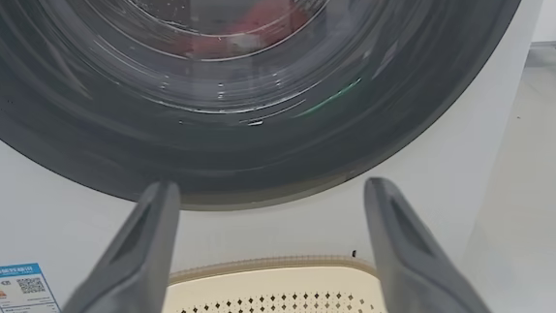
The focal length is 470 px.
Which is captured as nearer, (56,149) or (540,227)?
(56,149)

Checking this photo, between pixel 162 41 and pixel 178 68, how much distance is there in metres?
0.033

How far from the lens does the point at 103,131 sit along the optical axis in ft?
1.239

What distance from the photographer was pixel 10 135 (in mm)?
362

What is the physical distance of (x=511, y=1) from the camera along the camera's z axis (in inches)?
13.85

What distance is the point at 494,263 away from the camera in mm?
675

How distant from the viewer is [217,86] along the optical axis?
0.422m

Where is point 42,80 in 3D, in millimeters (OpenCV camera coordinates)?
(-180, -57, 352)

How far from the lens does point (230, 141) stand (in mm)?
401

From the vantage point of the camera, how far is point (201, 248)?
1.665 ft

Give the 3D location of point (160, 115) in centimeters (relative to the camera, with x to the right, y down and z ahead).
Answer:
(-9.8, -3.3, 39.1)

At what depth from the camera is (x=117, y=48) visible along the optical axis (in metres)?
0.401

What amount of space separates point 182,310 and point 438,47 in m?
0.350

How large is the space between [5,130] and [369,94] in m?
0.292

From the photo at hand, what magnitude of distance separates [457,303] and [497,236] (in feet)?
2.367

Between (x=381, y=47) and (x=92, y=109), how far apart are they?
23.7 centimetres

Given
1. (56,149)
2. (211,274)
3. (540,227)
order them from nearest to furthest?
(56,149) < (211,274) < (540,227)

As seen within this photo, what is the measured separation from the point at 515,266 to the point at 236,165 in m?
0.479

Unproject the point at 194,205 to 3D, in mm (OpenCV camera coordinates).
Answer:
(-75, 46, 424)

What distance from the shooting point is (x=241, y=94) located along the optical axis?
0.425 meters

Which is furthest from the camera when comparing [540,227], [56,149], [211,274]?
[540,227]

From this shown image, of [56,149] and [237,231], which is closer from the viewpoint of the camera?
[56,149]
